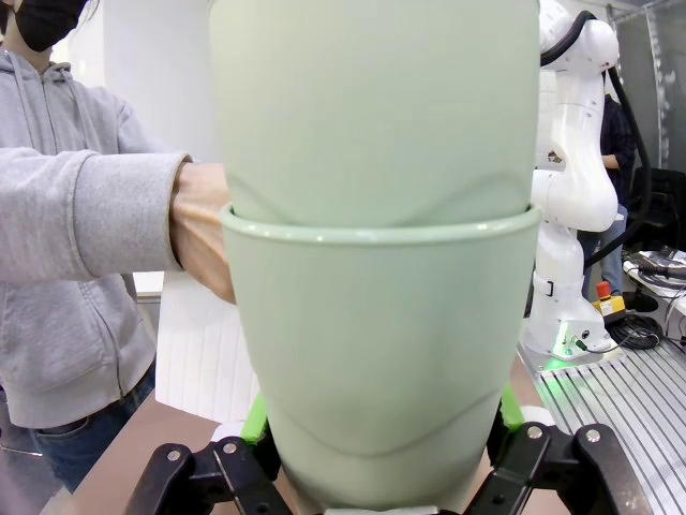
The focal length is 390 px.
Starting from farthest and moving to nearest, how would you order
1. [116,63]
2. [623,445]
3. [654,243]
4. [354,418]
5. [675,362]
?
1. [654,243]
2. [116,63]
3. [675,362]
4. [623,445]
5. [354,418]

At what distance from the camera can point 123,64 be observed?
166.3 cm

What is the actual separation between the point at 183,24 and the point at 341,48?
300.9 centimetres

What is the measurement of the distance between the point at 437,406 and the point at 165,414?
557mm

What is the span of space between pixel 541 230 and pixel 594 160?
204 mm

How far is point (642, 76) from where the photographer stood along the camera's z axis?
2.458m

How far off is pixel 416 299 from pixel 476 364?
0.077ft

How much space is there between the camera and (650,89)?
7.857ft

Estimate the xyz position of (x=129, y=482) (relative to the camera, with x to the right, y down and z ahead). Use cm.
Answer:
(-26.8, 27.0, 37.7)

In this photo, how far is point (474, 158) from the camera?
0.060m

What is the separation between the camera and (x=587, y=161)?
0.579 m

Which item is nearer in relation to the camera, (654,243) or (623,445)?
(623,445)

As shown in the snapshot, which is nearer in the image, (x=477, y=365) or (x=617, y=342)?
(x=477, y=365)

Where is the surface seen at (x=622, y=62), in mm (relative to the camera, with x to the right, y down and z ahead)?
(2677, -1947, 2705)

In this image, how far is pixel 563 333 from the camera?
74.6 centimetres

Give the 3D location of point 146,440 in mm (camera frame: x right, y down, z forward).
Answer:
(-276, 244, 455)

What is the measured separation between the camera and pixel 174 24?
2.118 metres

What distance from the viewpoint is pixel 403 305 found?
6.6 centimetres

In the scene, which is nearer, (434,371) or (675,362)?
(434,371)

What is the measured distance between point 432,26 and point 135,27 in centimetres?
243.4

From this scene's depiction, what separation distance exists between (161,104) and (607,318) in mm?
2474

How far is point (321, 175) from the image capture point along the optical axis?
63 mm

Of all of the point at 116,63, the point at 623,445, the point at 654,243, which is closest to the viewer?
the point at 623,445
